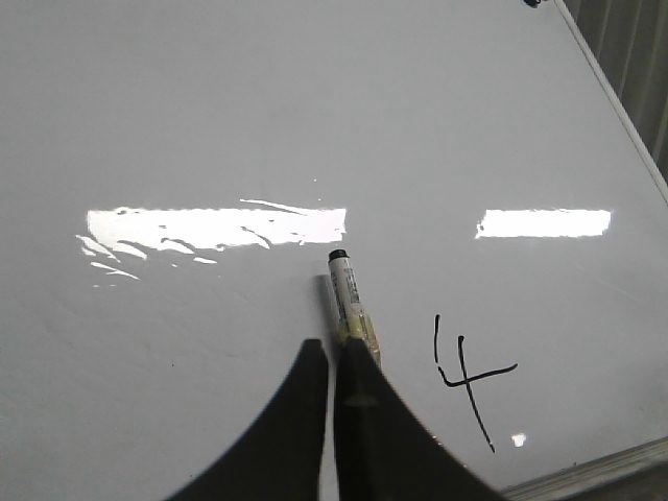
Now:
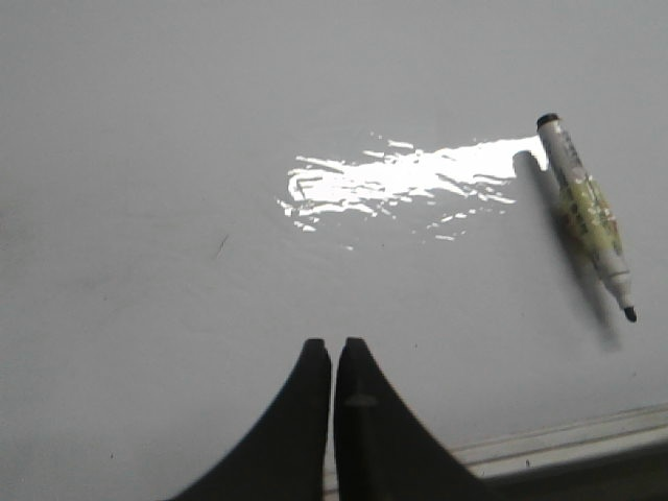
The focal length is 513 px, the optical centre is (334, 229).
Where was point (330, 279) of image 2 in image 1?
[111, 398]
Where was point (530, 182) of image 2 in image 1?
[318, 306]
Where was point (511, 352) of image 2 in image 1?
hidden
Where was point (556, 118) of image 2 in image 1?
[345, 256]
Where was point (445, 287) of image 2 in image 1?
[229, 408]
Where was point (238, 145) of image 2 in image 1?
[27, 239]
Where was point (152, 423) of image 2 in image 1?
out of view
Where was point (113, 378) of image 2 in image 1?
out of view
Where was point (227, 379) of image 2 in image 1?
out of view
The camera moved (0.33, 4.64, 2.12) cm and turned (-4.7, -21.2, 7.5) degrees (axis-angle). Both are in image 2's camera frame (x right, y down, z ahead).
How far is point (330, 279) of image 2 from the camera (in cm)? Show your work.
In image 1: (111, 398)
Lens distortion: small
With the camera's turn undone = (111, 398) rotated by (4.7, 21.2, -7.5) degrees = (334, 355)
Disparity in y = 355 - 279 = 76 px
Pixels from centre = 355 - 229 = 126 px
Depth = (focal length · move down - pixels from centre · move ahead) / disparity = (513 · 4.64 - 126 · 2.12) / 76 = (2380.32 - 267.12) / 76 = 2113.2 / 76 = 27.8 cm
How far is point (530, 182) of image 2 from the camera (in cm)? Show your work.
In image 1: (318, 306)
Lens distortion: small
With the camera's turn undone = (318, 306) rotated by (4.7, 21.2, -7.5) degrees = (522, 255)
Disparity in y = 255 - 182 = 73 px
Pixels from centre = 255 - 229 = 26 px
Depth = (focal length · move down - pixels from centre · move ahead) / disparity = (513 · 4.64 - 26 · 2.12) / 73 = (2380.32 - 55.12) / 73 = 2325.2 / 73 = 31.9 cm
